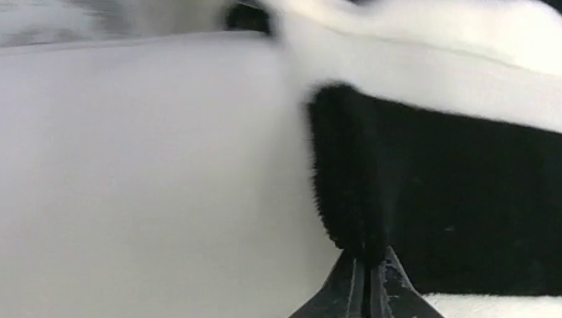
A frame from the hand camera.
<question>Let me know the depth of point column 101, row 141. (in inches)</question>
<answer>8.5 inches.</answer>
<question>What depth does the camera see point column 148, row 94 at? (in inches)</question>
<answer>8.5 inches.</answer>
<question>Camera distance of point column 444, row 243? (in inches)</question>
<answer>7.5 inches.</answer>
